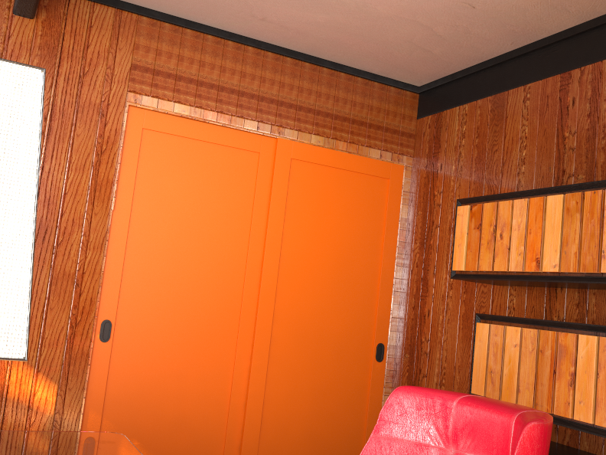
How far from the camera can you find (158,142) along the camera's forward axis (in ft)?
11.7

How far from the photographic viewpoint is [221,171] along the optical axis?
371 cm

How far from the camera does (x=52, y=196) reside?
3261 millimetres

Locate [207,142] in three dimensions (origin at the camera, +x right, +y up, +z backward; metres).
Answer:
(-0.52, 0.46, -3.68)

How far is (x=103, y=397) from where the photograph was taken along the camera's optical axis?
3.37 metres

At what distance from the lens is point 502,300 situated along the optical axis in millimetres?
3356

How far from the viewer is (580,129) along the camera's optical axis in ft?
10.1

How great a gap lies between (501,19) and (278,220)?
61.2 inches

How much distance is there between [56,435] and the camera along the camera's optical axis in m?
2.30

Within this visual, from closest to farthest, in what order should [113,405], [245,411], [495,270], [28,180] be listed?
1. [28,180]
2. [495,270]
3. [113,405]
4. [245,411]

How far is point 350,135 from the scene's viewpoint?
13.2 feet

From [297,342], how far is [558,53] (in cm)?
203

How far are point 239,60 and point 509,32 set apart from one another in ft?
4.67

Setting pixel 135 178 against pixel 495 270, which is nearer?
pixel 495 270

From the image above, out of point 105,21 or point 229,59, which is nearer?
point 105,21

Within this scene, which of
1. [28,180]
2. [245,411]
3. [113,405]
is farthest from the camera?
[245,411]

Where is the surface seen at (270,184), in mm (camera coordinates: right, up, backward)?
(-183, 244, -3824)

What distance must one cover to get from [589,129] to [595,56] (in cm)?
34

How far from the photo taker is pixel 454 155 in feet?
12.7

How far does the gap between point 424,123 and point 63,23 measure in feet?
7.00

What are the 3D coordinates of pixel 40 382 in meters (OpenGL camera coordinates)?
(-1.23, -0.73, -3.20)

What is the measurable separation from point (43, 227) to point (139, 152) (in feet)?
2.02

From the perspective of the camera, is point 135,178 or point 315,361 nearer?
point 135,178
